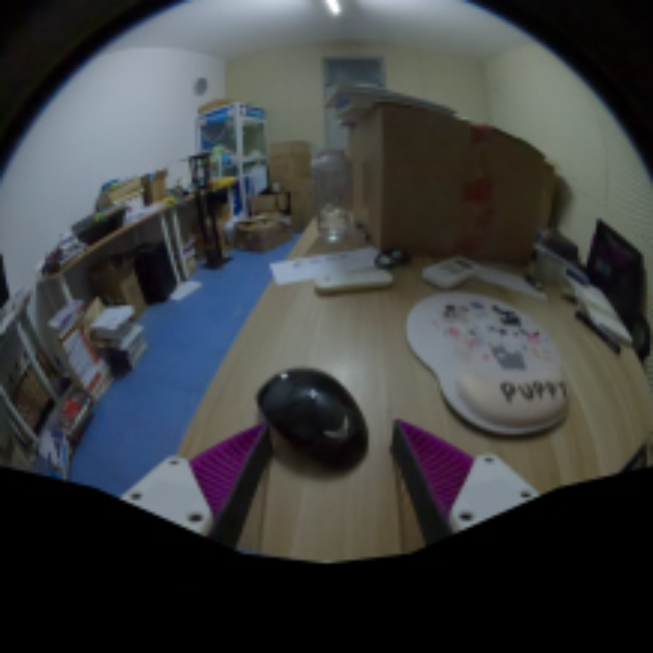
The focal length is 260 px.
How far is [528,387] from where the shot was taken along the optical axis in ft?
0.642

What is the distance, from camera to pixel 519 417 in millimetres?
177

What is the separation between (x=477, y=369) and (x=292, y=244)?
2775mm

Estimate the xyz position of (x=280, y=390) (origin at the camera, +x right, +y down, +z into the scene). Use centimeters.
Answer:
(-3.7, 5.2, 20.5)

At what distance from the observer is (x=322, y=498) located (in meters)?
0.158

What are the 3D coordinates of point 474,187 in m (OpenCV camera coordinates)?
(0.298, -0.280, 0.407)

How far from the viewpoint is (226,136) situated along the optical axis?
2.430m

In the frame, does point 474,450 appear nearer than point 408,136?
Yes

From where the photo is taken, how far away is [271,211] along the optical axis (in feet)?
9.640

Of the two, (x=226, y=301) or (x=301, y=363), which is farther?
(x=226, y=301)

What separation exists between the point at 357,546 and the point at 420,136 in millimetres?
563

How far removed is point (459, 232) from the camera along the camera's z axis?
47.1 centimetres

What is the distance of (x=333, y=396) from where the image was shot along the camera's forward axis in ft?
0.650

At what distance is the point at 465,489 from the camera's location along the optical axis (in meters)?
0.073

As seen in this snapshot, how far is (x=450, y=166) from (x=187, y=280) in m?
2.400

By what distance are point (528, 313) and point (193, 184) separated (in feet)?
8.805

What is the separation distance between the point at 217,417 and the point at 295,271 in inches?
12.01

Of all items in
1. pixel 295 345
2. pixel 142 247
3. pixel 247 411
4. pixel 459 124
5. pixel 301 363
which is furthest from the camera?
pixel 142 247

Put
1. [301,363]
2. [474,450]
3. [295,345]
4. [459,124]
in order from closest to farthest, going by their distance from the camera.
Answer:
1. [474,450]
2. [301,363]
3. [295,345]
4. [459,124]

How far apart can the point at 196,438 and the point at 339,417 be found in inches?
5.08

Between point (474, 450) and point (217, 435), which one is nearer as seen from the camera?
point (474, 450)

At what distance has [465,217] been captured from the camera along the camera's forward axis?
1.475 ft

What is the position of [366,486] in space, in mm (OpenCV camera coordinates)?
(30, 117, 165)
